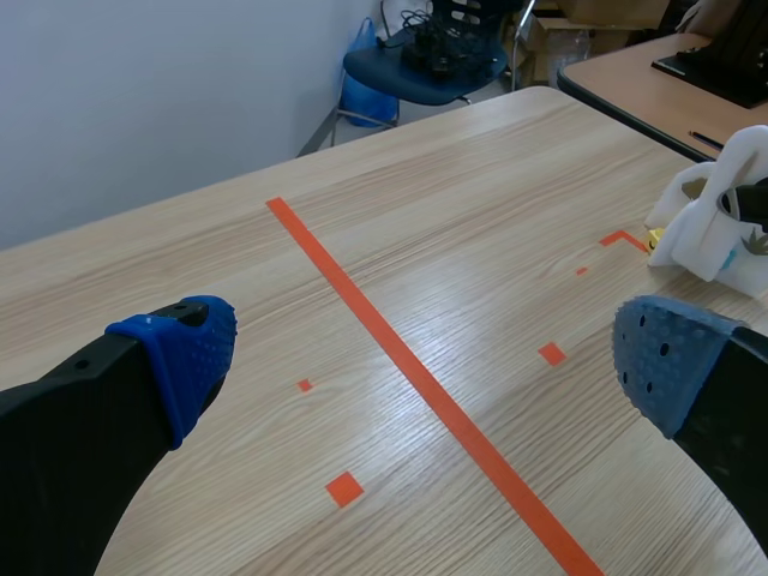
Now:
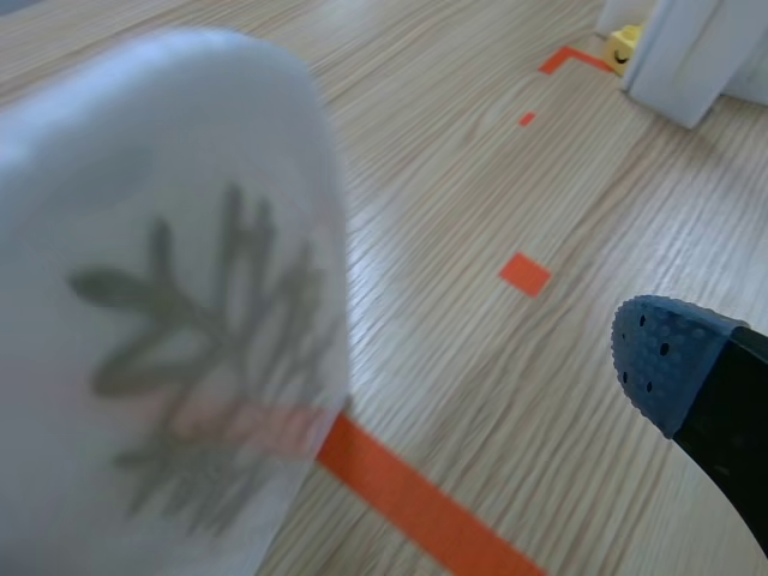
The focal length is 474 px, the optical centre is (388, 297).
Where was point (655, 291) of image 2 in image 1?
hidden
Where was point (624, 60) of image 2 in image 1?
[653, 247]
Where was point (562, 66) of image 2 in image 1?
[614, 242]
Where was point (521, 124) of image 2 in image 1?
[577, 273]
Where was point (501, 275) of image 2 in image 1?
[538, 351]
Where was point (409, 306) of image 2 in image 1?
[488, 353]
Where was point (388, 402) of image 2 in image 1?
[467, 392]
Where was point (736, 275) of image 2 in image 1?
hidden
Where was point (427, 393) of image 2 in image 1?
[487, 394]
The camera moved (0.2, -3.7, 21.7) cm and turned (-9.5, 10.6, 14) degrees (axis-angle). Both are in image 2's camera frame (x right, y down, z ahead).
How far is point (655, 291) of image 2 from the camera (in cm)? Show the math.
In image 1: hidden, so can't triangulate
Depth ≈ 22.3 cm
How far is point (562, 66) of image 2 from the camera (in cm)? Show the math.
In image 1: (614, 242)
Lens distortion: small
Corrected for the turn = (614, 242) rotated by (9.5, -10.6, -14) degrees = (493, 125)
Parallax in x = 493 − 562 = -69 px
Pixels from centre = 493 − 388 = 105 px
Depth = (focal length × move right − pixels from centre × move ahead) / parallax = (474 × 0.2 − 105 × 21.7) / (-69) = (94.8 − 2278.5) / (-69) = -2183.7 / (-69) = 31.6 cm
